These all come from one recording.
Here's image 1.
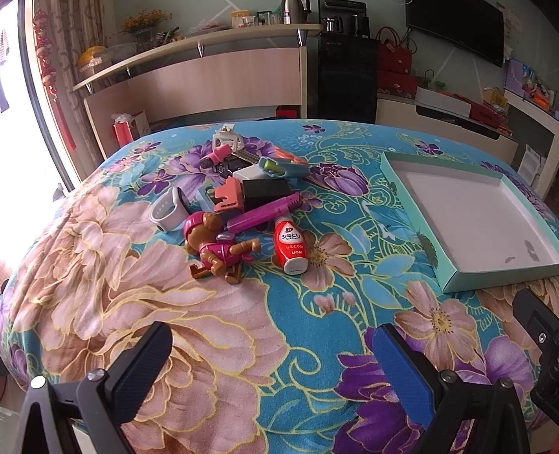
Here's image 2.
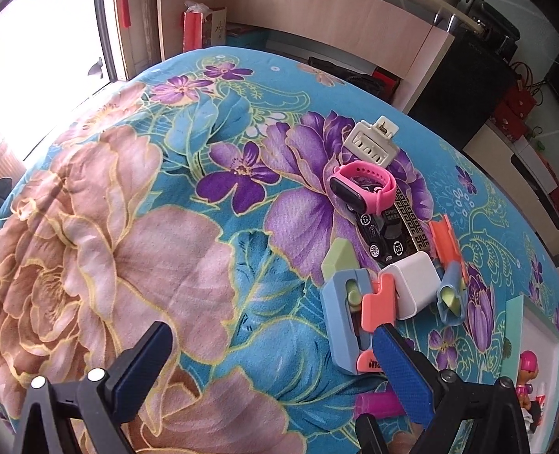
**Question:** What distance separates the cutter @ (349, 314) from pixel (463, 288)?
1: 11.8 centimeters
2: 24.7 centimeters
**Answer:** 1

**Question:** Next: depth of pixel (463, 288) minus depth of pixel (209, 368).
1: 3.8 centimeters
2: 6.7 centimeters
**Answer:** 1

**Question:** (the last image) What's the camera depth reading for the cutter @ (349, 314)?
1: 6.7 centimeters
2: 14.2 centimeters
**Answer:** 2

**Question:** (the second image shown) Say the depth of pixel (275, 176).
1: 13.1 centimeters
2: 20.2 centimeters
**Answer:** 2

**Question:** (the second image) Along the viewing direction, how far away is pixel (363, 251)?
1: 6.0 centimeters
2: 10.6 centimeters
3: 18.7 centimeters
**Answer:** 3

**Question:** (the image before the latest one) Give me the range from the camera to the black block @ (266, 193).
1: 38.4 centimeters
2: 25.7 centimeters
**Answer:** 2

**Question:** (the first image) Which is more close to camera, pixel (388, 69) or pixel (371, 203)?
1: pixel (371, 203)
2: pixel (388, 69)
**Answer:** 1

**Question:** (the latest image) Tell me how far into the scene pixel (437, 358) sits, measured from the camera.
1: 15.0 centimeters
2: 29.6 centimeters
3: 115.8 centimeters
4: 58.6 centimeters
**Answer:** 1

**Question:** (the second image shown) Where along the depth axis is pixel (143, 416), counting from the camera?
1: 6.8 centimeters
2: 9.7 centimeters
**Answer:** 2

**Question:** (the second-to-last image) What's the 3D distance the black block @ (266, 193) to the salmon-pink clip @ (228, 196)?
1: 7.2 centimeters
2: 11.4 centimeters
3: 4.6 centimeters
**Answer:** 3

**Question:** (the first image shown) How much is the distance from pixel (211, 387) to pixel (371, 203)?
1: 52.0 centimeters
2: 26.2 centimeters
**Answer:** 2

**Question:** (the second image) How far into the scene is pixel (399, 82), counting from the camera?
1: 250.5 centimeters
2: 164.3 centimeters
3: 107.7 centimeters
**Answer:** 3

